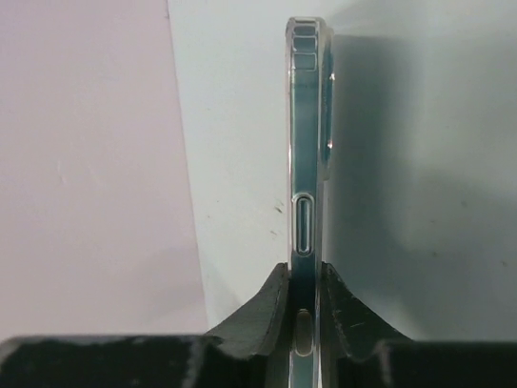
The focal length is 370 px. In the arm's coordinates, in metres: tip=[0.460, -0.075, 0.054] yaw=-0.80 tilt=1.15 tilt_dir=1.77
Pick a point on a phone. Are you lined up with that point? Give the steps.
Phone: pixel (308, 33)
Spot straight below the gripper: (370, 257)
Gap right in the image ≈ 0.017 m (measured parallel to the ground, though from here the point appears left of the landing spot)
Gap up in the image ≈ 0.084 m
Image right, in the arm's axes = (cos(yaw), sin(yaw)) = (cos(-0.80), sin(-0.80)) = (0.697, -0.717)
Image up, in the arm's axes = (-sin(yaw), cos(yaw)) = (0.717, 0.697)
Move = gap right × image right + gap up × image up = 0.017 × (0.697, -0.717) + 0.084 × (0.717, 0.697) = (0.072, 0.046) m
Goal = tip + move = (0.460, -0.075) + (0.072, 0.046) = (0.532, -0.029) m
Distance to move = √(0.072² + 0.046²) = 0.085 m
Lined up (within 0.02 m)? 0.085 ≥ 0.02, so no
